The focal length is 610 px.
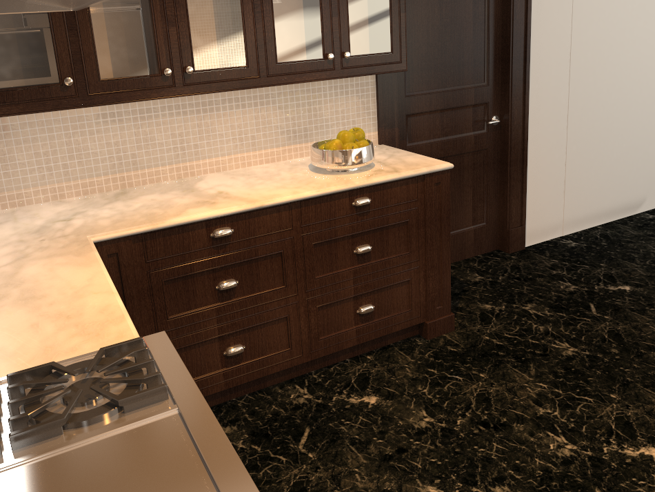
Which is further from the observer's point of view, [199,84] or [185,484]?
[199,84]

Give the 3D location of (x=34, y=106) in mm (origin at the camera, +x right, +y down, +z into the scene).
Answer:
(-1129, -535, 2297)

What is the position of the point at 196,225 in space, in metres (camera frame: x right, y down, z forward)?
(-0.52, -0.08, 2.43)

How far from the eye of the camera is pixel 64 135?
2.65m

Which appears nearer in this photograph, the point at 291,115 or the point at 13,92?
the point at 13,92

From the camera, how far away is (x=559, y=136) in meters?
4.14

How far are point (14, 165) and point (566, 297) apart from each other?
9.67 ft

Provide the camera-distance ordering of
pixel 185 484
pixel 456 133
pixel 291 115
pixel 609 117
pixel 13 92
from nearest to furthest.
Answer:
pixel 185 484
pixel 13 92
pixel 291 115
pixel 456 133
pixel 609 117

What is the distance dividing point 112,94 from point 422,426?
185 cm

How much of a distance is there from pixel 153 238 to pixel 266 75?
90 cm

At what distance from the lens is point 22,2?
1.15m

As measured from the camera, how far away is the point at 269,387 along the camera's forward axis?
9.49ft

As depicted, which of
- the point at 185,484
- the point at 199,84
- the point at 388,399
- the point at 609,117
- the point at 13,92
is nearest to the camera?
the point at 185,484

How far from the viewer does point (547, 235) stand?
4.36 m

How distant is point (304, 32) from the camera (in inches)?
107

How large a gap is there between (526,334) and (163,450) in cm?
246

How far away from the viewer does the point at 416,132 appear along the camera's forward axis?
144 inches

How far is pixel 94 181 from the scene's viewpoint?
2.77 meters

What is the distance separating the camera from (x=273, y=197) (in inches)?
101

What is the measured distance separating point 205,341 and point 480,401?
1.20 metres

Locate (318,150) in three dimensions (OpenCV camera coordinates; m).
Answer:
(-0.04, -0.45, 2.84)

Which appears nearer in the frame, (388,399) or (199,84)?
(199,84)

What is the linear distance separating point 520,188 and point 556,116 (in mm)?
548
